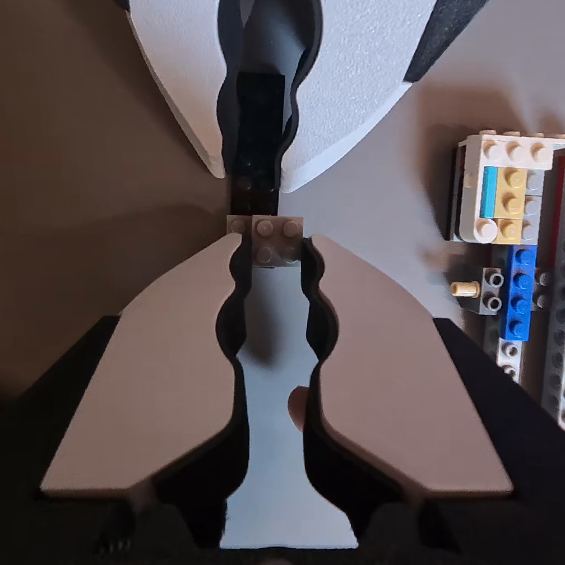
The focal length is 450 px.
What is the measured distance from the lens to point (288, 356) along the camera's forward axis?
6.39 inches

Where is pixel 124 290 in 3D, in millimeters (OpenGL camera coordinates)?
(-54, -3, -154)

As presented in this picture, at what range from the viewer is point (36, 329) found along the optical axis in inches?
6.01

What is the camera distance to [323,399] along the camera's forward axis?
0.254ft

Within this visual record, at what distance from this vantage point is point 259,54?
0.149m

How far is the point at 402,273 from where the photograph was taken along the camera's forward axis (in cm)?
16.3

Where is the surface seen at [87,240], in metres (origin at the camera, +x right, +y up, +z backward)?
(-0.066, 0.014, -0.151)

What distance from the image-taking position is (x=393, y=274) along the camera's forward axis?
0.533ft

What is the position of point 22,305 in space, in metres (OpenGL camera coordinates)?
(-0.087, -0.008, -0.151)

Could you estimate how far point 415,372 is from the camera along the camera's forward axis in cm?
8.3

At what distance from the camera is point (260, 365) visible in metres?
0.162

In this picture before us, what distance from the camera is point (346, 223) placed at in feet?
0.520
